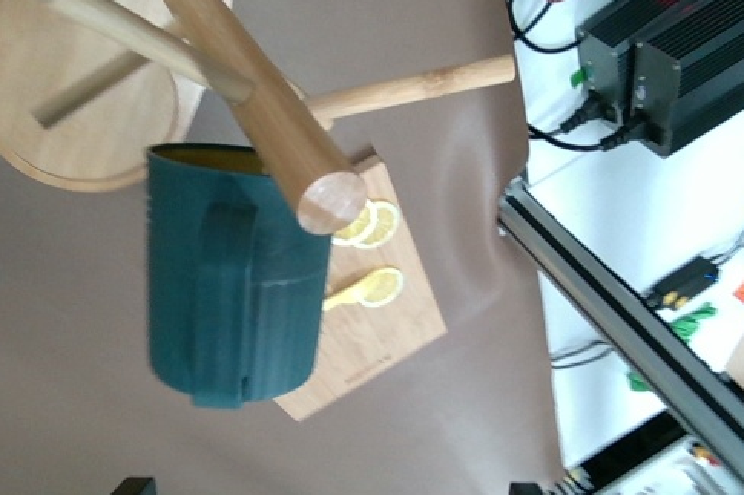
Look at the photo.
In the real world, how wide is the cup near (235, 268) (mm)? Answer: 67 millimetres.
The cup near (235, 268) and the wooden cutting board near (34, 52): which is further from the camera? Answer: The wooden cutting board.
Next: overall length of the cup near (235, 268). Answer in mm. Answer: 100 millimetres.
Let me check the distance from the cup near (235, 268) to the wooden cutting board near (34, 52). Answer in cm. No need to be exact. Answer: 28 centimetres.
